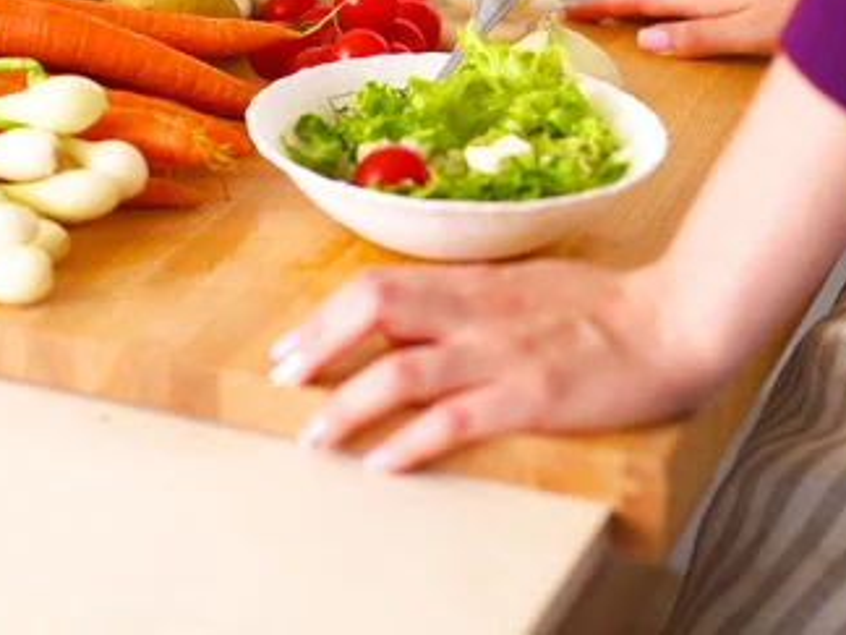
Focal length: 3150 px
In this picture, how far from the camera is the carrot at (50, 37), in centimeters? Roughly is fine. 149cm
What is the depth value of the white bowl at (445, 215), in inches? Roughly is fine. 53in
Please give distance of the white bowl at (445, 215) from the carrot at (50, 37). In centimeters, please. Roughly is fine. 24cm
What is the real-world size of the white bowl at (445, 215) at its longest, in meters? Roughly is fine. 0.17m
